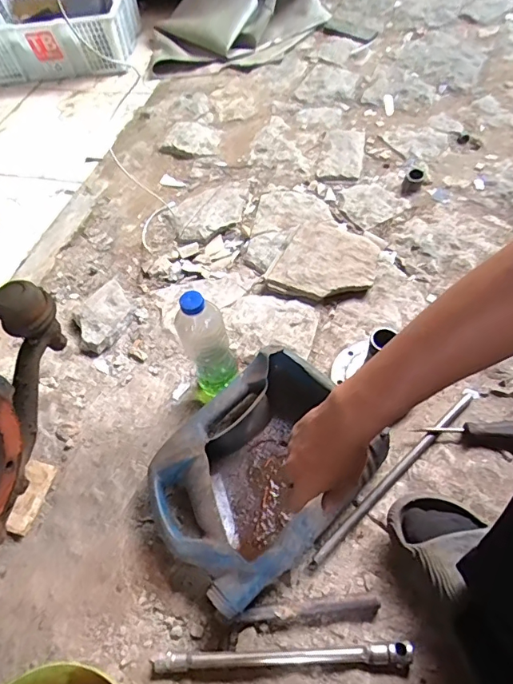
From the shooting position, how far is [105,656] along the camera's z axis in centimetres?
60.3

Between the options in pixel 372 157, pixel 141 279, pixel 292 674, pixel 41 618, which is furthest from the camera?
pixel 372 157

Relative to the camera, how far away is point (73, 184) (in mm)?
1099

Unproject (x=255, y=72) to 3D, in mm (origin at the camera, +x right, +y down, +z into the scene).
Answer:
(-3, -729, 1282)

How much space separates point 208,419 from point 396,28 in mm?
1293

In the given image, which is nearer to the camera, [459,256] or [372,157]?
[459,256]

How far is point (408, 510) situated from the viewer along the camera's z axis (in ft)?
1.95

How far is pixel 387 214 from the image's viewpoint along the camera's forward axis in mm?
971

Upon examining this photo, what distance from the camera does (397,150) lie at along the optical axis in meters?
1.07

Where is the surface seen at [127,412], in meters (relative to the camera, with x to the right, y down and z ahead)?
(-0.214, 0.117, 0.788)

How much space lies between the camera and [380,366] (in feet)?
1.34

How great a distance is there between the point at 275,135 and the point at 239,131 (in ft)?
0.33

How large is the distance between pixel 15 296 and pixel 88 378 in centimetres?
42.1

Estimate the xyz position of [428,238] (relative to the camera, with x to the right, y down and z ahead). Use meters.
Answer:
(0.324, -0.195, 0.894)

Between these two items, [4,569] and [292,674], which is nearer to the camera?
[292,674]

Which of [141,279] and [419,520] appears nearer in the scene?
[419,520]

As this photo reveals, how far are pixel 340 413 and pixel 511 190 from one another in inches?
27.23

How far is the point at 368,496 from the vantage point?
0.65 metres

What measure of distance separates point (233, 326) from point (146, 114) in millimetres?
711

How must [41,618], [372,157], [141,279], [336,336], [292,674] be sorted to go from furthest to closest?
[372,157], [141,279], [336,336], [41,618], [292,674]

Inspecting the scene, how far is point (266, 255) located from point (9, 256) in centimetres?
54.4

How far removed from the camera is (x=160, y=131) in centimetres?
116.4

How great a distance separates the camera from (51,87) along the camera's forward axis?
1.31 m
